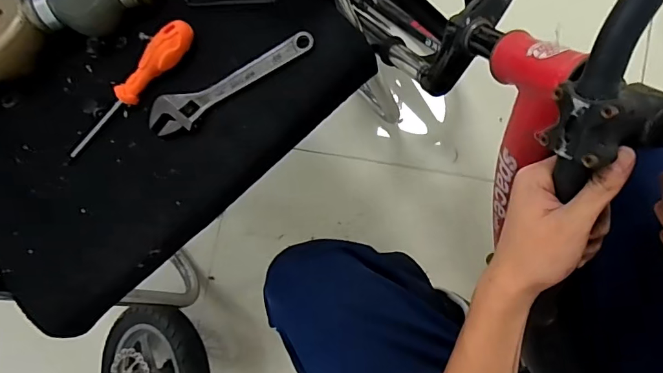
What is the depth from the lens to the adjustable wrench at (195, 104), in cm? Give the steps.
Opposite edges: (148, 123), (312, 47)
True span across the view ≈ 19.1 cm
Span in the image = √((312 − 148)² + (123 − 47)²) = 181 px
Focal length ≈ 440 px
Distance from the camera = focal length × true span ÷ span in the image = 440 × 19.1 ÷ 181 = 46.4 cm
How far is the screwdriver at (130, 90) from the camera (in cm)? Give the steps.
Opposite edges: (183, 20), (72, 160)
True span across the view ≈ 19.2 cm
Span in the image = √((183 − 72)² + (160 − 20)²) = 179 px
Distance from the camera = focal length × true span ÷ span in the image = 440 × 19.2 ÷ 179 = 47.2 cm
